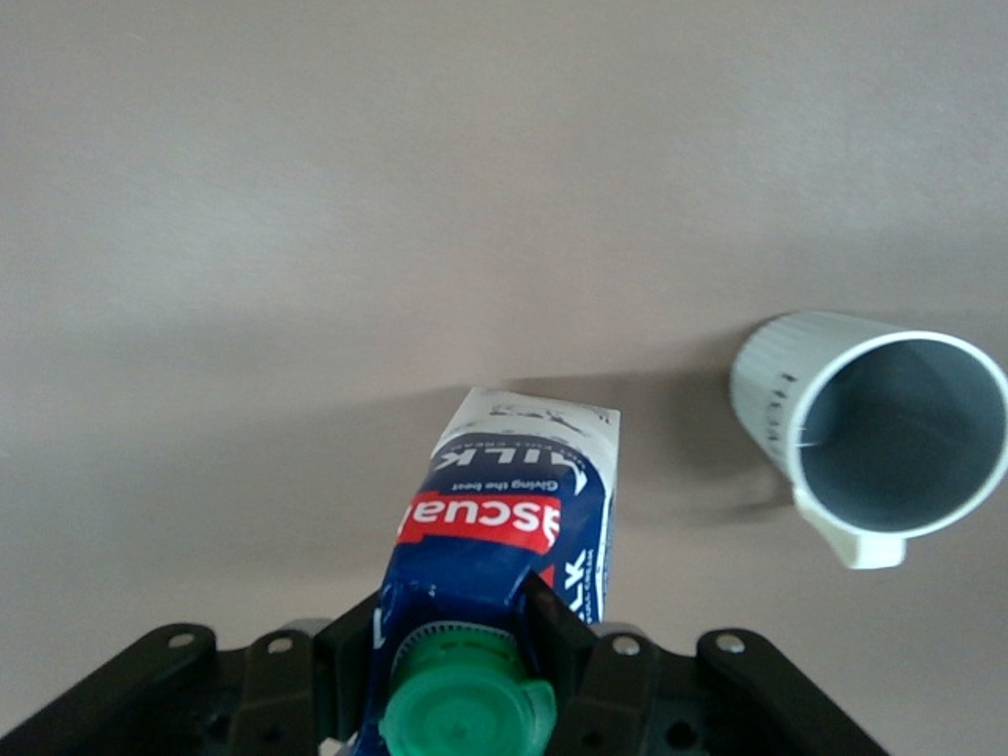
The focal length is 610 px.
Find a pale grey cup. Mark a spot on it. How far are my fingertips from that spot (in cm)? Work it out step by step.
Where the fingertips would meet: at (470, 615), depth ≈ 16.4 cm
Pale grey cup: at (874, 433), depth ≈ 30.3 cm
Ahead = object depth − fingertip depth = 30.3 − 16.4 = 13.9 cm
Right of the fingertips ≈ 19.3 cm
Down from the fingertips ≈ -3.8 cm
Straight-line distance = √(ahead² + right² + down²) = √(13.9² + 19.3² + (-3.8)²) = 24.1 cm
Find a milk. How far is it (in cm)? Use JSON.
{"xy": [512, 528], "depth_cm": 14.4}
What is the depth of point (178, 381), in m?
0.351
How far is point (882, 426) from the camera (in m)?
0.301
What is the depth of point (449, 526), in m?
0.143
